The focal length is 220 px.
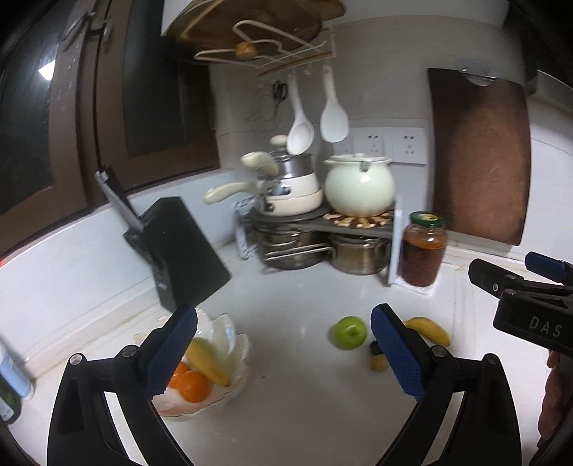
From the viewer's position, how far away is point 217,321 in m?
0.315

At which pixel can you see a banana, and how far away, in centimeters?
(206,358), 24.6 centimeters

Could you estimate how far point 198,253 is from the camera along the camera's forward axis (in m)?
0.424

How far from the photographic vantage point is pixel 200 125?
53.8cm

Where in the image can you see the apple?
[349, 332]

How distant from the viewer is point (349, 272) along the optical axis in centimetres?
48.7

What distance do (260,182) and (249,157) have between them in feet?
0.556

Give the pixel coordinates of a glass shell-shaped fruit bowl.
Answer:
(229, 335)

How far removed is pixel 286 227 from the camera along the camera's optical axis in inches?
19.58

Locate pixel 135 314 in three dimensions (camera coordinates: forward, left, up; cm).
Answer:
(40.2, 34.0, -16.3)

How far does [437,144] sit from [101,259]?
2.507ft

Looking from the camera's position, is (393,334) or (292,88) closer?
(393,334)

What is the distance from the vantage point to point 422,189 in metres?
0.452

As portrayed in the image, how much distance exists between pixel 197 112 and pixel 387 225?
580mm

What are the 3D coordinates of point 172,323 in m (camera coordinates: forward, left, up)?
(0.083, 0.049, -0.035)

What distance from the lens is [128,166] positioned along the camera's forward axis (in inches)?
15.92

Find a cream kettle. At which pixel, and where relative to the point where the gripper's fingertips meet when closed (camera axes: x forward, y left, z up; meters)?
(360, 186), offset (0.274, -0.150, 0.145)

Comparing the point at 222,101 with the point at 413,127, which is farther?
the point at 222,101

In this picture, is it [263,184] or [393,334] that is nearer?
[393,334]

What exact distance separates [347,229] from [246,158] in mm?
227

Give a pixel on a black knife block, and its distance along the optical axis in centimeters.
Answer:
(186,251), 39.8 centimeters

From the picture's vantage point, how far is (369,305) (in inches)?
15.18
